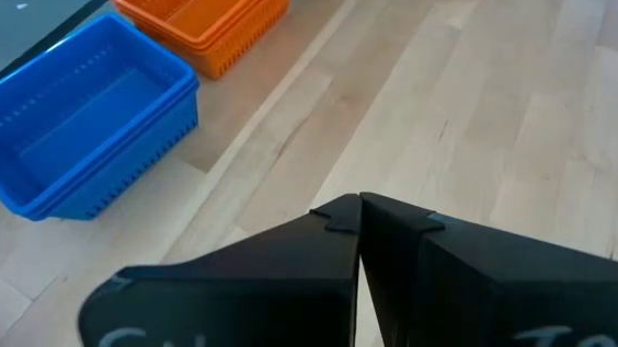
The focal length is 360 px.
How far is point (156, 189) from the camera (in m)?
0.311
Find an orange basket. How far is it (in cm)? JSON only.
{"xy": [205, 0], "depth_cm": 43.6}
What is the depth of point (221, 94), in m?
0.370
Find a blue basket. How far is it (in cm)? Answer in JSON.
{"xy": [83, 117], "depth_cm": 34.7}
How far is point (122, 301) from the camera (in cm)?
3.5
